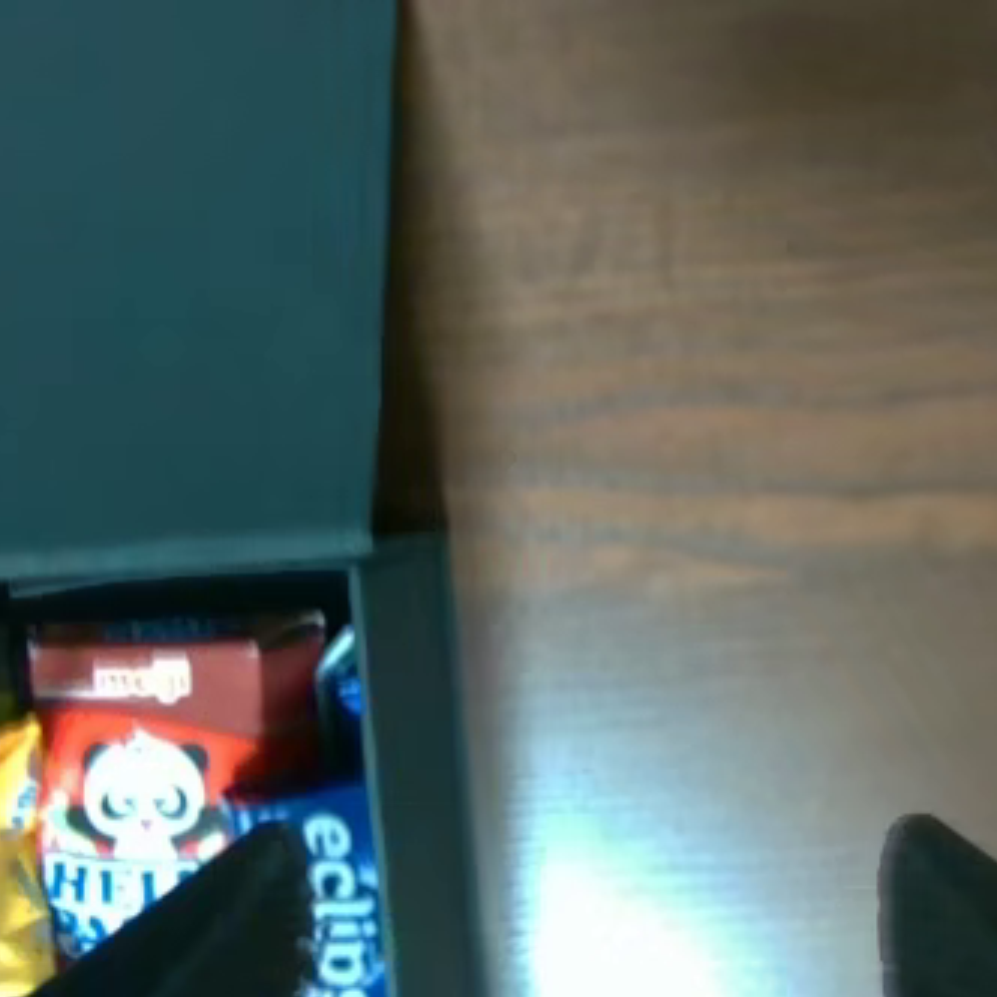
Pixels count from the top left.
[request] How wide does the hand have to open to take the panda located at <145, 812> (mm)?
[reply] Probably around 31 mm.
